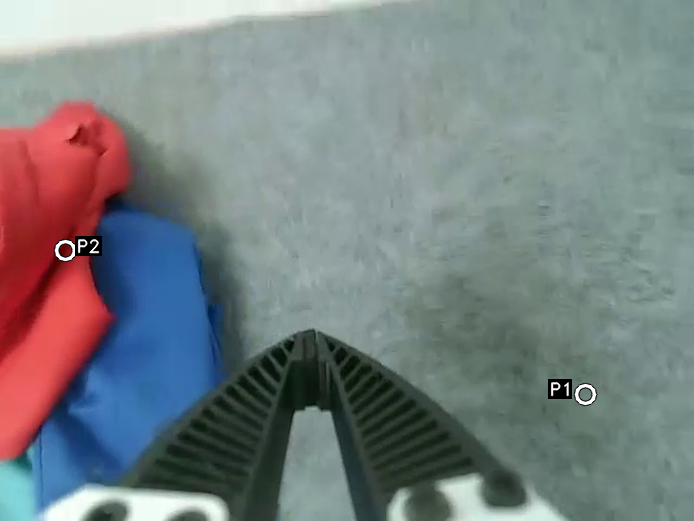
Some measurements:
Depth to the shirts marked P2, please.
24.0 centimetres
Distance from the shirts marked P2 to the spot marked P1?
28.0 centimetres
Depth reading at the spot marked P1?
26.9 centimetres
